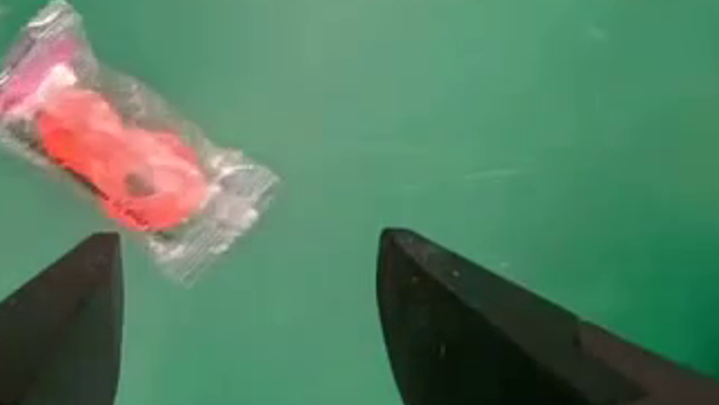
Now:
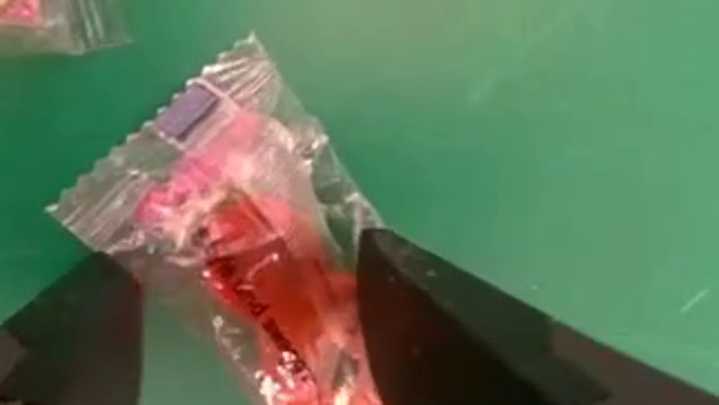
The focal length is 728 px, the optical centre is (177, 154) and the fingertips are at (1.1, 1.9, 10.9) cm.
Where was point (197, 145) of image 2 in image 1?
[22, 69]
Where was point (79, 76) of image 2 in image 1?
out of view
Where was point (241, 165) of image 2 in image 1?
[51, 77]
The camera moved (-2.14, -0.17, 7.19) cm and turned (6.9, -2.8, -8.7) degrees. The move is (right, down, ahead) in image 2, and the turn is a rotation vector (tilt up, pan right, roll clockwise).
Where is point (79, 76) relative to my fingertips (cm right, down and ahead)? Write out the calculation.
Match in image 1: out of view, so can't triangulate
Estimated depth ≈ 10.1 cm
Right of the camera = (x − centre x) × depth / focal length = (79 − 177) × 10.1 / 728 = -1.4 cm
Down from the camera = (y − centre y) × depth / focal length = (76 − 154) × 10.1 / 728 = -1.1 cm
From the fingertips = (right, down, depth) − fingertips = (-1.4, -1.1, 10.1) − (1.1, 1.9, 10.9) = (-2.5, -3.0, -0.8) cm
Between the fingers? no
